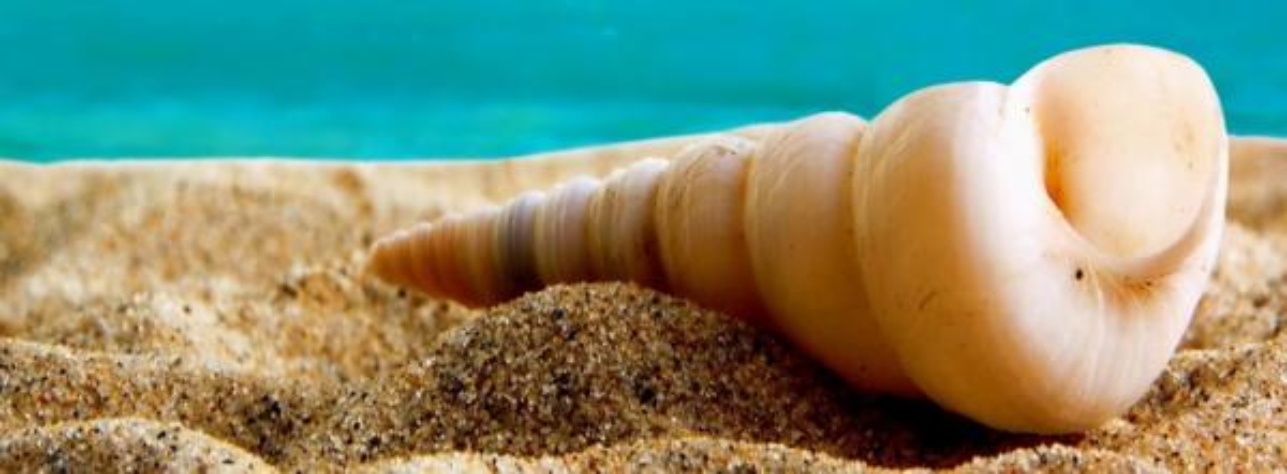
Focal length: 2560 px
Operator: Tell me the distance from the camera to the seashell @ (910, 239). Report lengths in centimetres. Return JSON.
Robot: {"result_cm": 13.7}
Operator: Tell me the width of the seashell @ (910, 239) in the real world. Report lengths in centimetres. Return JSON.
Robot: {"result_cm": 1.6}
